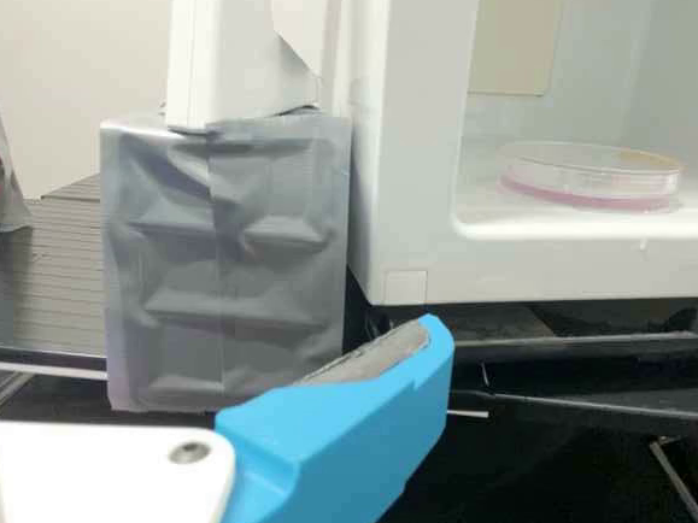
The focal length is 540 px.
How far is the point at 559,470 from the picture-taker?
42.7 cm

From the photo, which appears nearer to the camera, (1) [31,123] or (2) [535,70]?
(2) [535,70]

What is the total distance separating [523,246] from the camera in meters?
0.235

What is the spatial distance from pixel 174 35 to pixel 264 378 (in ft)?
0.446

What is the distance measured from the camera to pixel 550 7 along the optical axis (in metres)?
0.453

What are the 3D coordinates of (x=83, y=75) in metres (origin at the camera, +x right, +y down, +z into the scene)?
(-0.420, -0.295, 0.875)

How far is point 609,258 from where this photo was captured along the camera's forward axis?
0.243 m

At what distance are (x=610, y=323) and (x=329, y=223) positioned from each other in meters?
0.152

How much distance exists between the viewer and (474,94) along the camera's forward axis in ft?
1.568

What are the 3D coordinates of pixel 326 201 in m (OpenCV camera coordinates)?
(-0.009, -0.022, 0.203)

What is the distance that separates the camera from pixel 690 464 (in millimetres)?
425

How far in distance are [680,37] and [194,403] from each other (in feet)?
1.513

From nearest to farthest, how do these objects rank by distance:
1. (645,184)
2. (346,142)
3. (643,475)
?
(346,142)
(645,184)
(643,475)

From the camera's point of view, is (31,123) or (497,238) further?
(31,123)

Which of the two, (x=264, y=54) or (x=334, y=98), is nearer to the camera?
(x=264, y=54)

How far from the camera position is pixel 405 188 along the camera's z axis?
219mm

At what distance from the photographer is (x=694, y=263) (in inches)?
9.91

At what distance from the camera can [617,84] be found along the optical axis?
48.4 centimetres

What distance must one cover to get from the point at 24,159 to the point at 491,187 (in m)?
0.894

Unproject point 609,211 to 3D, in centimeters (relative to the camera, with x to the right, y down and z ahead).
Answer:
(12.6, -2.4, 26.1)

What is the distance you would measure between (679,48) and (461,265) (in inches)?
13.77

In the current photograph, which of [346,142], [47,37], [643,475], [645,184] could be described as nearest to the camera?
[346,142]

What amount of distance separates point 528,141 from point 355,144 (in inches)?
11.99
